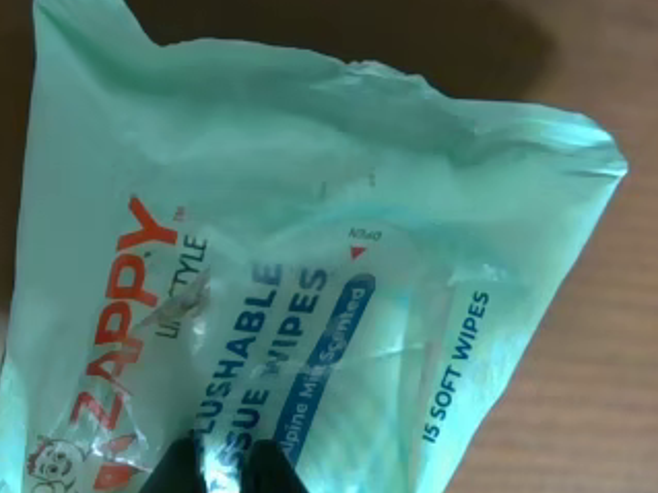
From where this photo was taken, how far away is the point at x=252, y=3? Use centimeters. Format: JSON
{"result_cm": 9}
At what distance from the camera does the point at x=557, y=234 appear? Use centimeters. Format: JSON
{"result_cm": 12}
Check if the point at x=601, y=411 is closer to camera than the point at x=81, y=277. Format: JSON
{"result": false}
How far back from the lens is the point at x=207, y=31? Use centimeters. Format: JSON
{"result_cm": 9}
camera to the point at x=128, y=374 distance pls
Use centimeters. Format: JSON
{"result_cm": 9}
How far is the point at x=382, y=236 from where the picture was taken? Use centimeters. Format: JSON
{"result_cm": 10}
